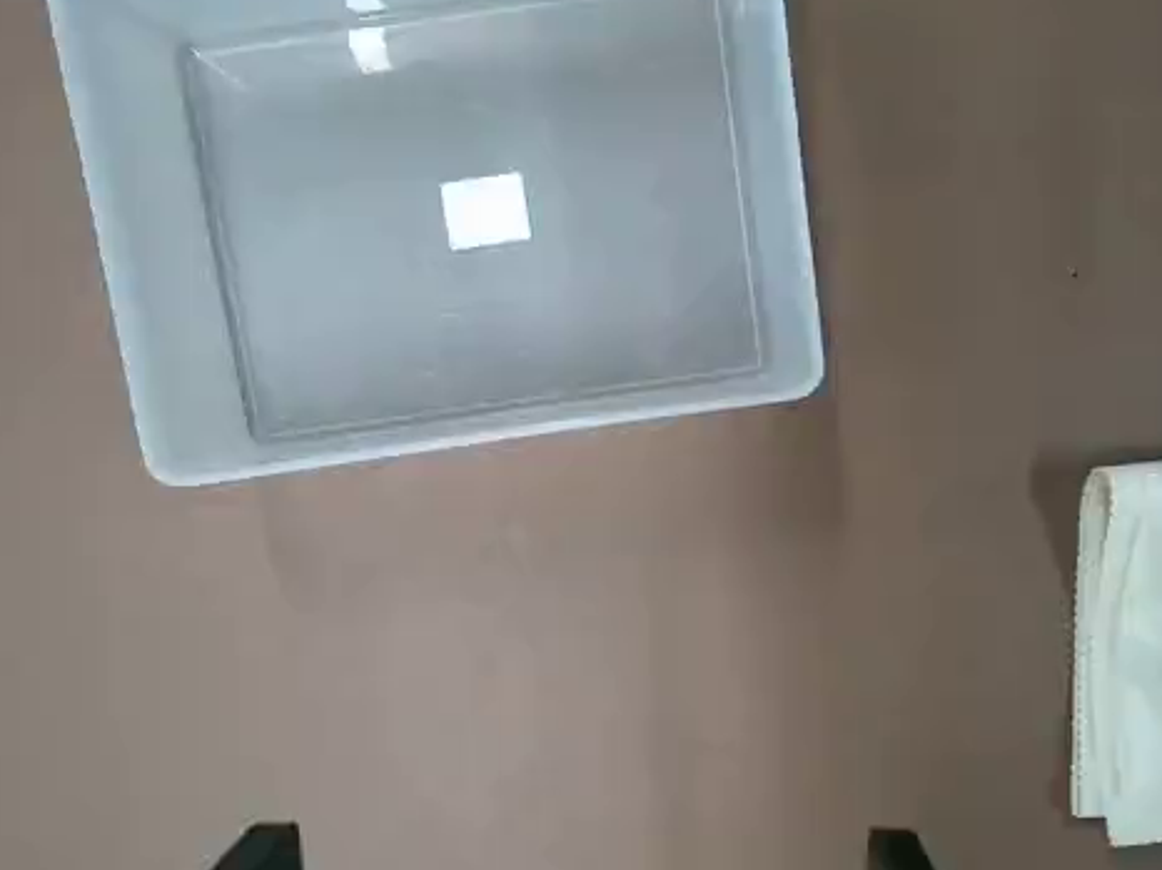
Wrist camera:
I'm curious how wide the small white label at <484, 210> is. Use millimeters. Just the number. 46
